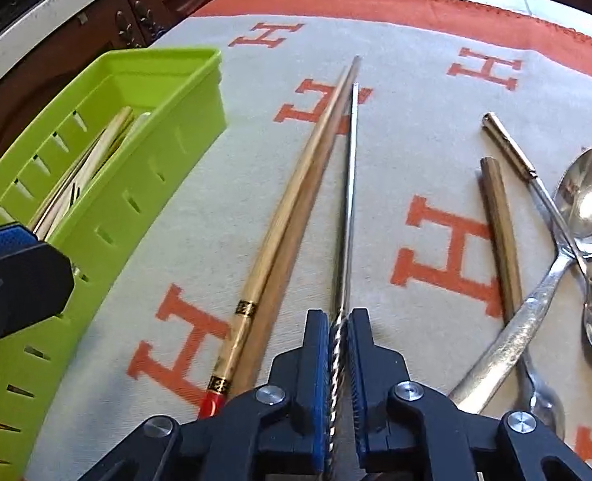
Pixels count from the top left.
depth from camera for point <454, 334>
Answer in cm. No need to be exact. 12 cm
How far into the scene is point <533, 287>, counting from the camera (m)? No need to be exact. 0.12 m
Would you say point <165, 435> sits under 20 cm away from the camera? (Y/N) Y
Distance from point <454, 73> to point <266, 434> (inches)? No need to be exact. 9 in
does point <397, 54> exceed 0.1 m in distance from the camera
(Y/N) Y
